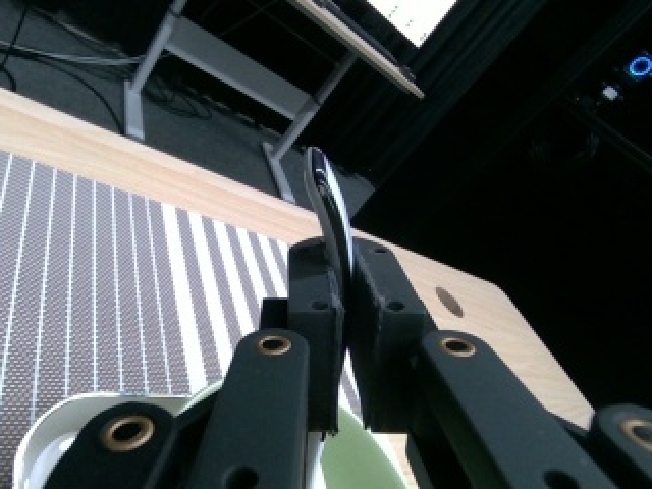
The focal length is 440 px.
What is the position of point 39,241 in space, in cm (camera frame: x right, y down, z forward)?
(-16.1, -0.2, 23.7)

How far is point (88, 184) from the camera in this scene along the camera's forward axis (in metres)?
0.29

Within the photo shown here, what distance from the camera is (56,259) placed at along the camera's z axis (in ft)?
0.78

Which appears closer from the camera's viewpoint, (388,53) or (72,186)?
(72,186)

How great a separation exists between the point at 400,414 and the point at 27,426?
6.68 inches

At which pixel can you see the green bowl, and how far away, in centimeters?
(359,465), 19.9 centimeters

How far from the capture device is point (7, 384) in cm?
17.8

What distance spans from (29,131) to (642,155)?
5.315 ft

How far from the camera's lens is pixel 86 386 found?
20.1 centimetres

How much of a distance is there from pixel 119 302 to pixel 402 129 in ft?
8.87

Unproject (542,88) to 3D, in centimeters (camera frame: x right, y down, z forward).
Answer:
(76.1, -55.0, 160.4)

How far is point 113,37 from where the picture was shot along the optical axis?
6.364 ft

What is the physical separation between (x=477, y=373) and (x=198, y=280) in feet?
0.86

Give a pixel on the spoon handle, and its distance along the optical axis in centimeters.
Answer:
(327, 200), 9.2 centimeters

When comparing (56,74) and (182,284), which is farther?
(56,74)

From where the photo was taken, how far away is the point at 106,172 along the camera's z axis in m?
0.32

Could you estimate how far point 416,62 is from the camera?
2.38m

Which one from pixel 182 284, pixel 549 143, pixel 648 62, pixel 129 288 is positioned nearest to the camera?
pixel 129 288

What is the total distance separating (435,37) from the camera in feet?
7.53
